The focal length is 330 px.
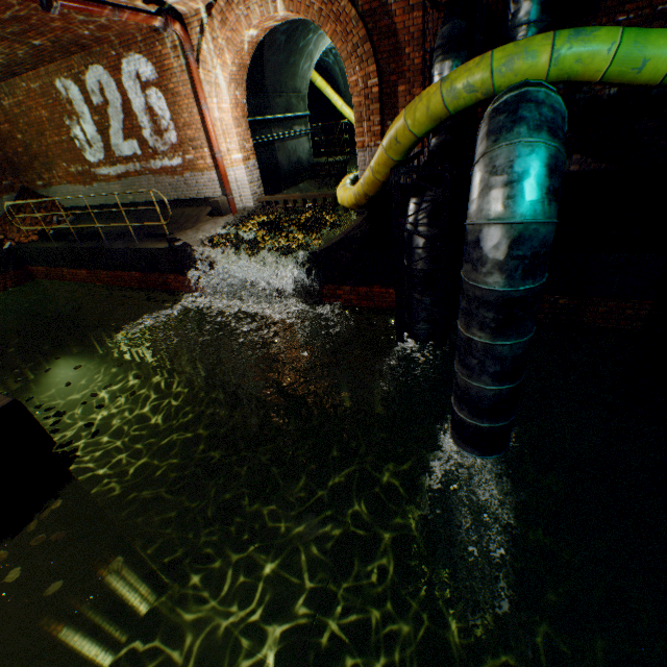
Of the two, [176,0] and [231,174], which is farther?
[231,174]

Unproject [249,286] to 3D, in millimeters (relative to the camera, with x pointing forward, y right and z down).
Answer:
(8102, -2038, -1152)

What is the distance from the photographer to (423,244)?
4660 millimetres

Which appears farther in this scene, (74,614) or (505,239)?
(74,614)

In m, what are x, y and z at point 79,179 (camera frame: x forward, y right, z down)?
(11.45, -8.72, -5.28)

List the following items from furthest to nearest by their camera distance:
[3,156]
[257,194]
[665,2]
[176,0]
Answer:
[3,156], [257,194], [176,0], [665,2]

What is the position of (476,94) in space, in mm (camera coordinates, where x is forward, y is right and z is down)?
(3482, 1496, -2498)

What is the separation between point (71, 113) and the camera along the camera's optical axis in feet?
32.9

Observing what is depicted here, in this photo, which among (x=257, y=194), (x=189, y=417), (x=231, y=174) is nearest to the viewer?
(x=231, y=174)

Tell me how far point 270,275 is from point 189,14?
5.91 metres

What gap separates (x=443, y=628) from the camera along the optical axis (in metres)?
5.61

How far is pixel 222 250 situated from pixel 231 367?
374 centimetres

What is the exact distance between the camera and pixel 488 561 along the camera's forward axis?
6117 mm

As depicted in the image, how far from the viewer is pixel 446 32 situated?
5066mm

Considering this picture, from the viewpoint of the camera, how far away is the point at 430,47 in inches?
216

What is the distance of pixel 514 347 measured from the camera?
2830mm

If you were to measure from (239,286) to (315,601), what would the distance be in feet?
21.8

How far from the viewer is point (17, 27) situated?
7445mm

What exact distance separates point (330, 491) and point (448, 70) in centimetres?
827

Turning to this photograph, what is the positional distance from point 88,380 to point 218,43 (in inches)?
457

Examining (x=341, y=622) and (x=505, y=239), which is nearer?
(x=505, y=239)

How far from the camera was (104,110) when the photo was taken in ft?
31.2

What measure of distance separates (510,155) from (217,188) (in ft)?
29.1
